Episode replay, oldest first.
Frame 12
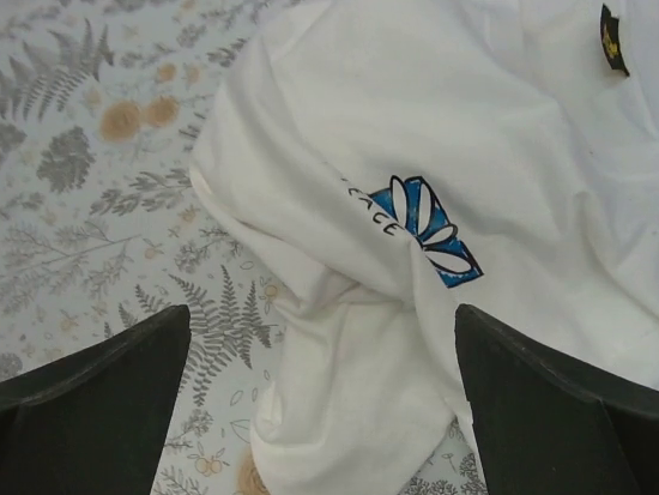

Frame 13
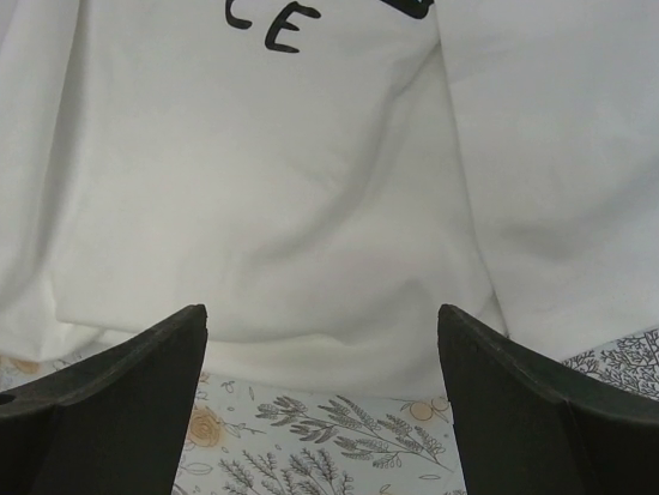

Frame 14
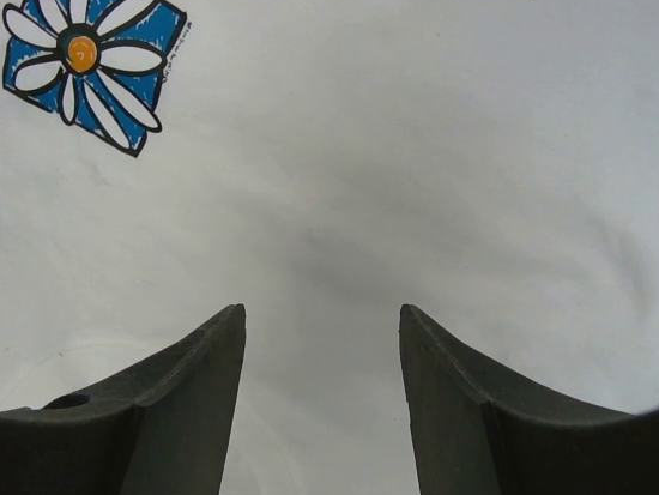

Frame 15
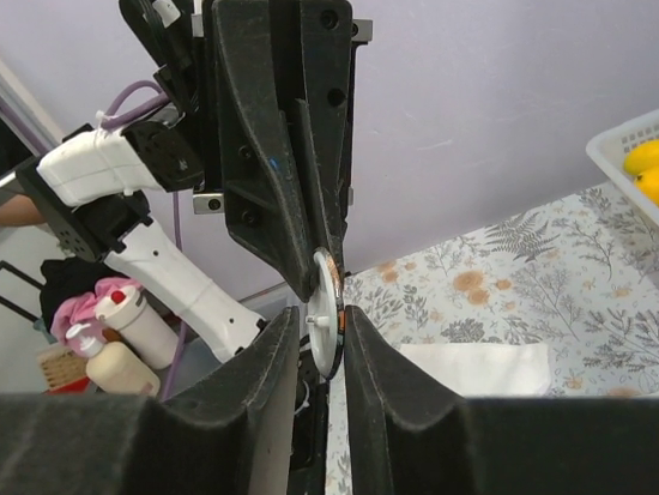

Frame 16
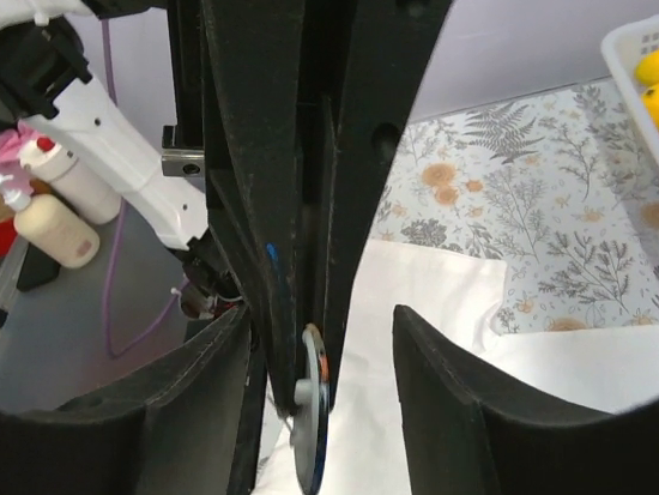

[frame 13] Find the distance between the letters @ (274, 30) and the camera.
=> 22.8 cm.
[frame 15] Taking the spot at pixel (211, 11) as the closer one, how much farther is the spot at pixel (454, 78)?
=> 53.2 cm.
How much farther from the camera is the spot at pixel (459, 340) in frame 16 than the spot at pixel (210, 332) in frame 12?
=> 17.7 cm.
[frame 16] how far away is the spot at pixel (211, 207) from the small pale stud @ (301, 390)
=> 7.9 cm.
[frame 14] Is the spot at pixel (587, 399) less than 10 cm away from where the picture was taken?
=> No.
